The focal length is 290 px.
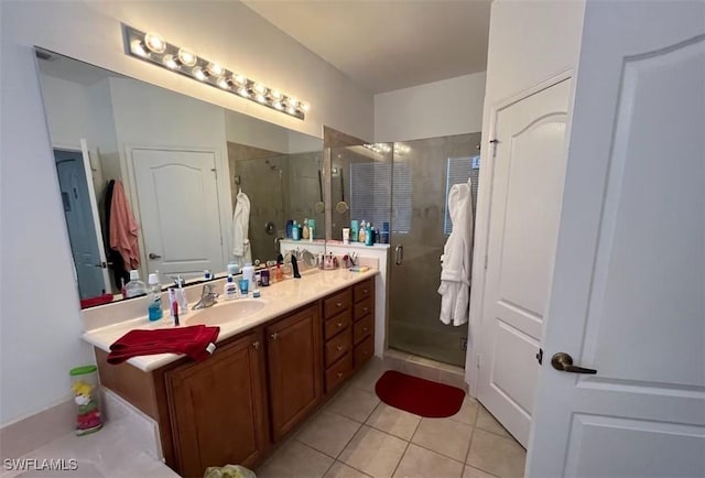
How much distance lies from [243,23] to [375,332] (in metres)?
2.57

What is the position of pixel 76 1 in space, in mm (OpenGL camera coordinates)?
(-1141, 982, -1182)

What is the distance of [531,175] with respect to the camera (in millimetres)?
1613

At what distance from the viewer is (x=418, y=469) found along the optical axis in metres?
1.60

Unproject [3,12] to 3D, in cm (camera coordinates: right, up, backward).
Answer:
(-124, 81, -102)

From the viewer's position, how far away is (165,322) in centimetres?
142

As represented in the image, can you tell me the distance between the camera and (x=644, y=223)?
81cm

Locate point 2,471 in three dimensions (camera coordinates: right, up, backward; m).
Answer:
(-1.26, -0.84, -1.03)

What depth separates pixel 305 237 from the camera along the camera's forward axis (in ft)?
8.48

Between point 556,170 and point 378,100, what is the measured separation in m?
2.41

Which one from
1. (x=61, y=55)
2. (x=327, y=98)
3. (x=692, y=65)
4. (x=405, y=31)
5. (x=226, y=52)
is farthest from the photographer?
(x=327, y=98)

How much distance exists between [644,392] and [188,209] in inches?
83.7

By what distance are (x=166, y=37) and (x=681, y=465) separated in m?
2.70

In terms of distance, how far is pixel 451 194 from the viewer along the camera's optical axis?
7.52ft

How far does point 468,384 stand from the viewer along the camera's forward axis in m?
2.25

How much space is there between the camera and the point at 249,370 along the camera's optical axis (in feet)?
4.66

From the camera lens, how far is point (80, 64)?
1220mm

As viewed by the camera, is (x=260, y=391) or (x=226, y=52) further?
(x=226, y=52)

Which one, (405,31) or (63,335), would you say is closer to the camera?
(63,335)

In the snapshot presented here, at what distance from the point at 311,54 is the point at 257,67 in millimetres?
646

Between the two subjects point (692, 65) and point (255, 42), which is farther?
point (255, 42)

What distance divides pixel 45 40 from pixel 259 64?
1.14 metres

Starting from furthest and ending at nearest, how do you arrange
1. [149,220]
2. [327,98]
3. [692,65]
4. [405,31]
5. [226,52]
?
1. [327,98]
2. [405,31]
3. [226,52]
4. [149,220]
5. [692,65]
